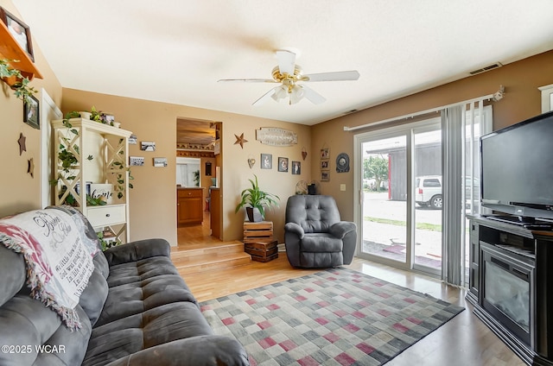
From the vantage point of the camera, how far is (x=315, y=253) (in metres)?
3.33

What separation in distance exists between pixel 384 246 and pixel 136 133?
4101 millimetres

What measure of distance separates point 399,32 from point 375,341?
2390mm

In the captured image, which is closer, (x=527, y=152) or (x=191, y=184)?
(x=527, y=152)

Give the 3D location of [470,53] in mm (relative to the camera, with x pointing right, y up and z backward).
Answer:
(1764, 1182, -2184)

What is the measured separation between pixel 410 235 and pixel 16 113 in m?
4.16

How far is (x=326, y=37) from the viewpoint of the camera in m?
1.96

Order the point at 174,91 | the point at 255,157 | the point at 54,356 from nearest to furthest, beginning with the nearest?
the point at 54,356 → the point at 174,91 → the point at 255,157

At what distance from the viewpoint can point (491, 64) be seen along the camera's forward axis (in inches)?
93.7

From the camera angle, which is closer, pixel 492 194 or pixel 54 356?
pixel 54 356

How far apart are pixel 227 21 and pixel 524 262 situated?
273 centimetres

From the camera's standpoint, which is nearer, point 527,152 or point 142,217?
point 527,152

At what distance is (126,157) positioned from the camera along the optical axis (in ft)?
9.77

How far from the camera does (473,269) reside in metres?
2.31

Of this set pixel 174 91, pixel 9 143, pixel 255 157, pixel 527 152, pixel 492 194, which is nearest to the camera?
pixel 9 143

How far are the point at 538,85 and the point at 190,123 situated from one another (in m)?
5.05

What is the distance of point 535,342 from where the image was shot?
1.54 m

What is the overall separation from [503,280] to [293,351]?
69.8 inches

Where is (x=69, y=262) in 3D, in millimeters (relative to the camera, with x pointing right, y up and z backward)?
(-1057, -408, -1227)

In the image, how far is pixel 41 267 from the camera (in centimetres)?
98

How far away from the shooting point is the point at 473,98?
2.61 m

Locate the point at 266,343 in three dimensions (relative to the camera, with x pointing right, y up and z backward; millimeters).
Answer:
(-74, -1204, -1795)

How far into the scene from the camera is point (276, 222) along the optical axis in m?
4.59
